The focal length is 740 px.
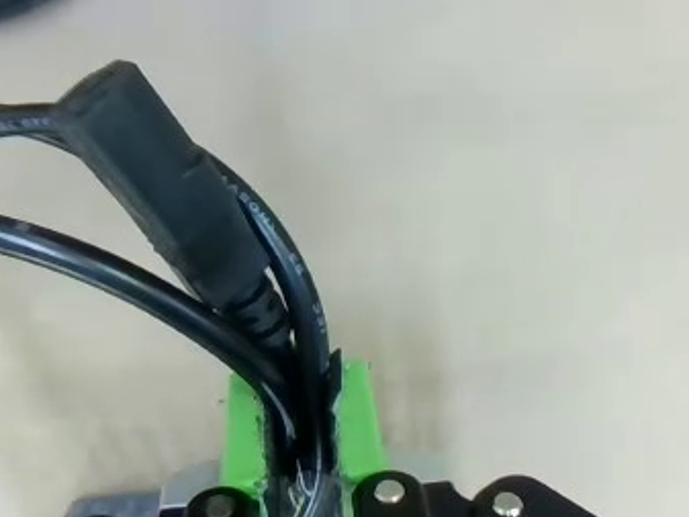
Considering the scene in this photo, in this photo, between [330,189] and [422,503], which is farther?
[330,189]

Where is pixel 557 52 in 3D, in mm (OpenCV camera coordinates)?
(86, -82, 282)

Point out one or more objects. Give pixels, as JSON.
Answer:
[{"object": "cable", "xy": [166, 172]}]

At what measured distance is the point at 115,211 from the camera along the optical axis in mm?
306

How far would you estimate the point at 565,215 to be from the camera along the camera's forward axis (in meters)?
0.313

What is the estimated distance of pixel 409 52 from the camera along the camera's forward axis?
0.281 m

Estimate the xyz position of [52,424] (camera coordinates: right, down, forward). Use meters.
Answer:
(-0.149, 0.086, 0.355)

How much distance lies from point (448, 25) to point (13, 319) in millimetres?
237

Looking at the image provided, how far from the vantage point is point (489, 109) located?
0.958 feet

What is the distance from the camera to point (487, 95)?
289 mm

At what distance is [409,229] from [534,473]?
158mm

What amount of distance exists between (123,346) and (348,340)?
10.5 cm

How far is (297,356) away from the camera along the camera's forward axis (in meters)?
0.138

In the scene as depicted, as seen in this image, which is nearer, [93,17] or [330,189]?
[93,17]

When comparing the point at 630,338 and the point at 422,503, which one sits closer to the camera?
the point at 422,503

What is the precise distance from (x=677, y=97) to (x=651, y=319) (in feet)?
0.357

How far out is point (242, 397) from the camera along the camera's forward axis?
135mm

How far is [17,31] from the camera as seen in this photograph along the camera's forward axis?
271 mm
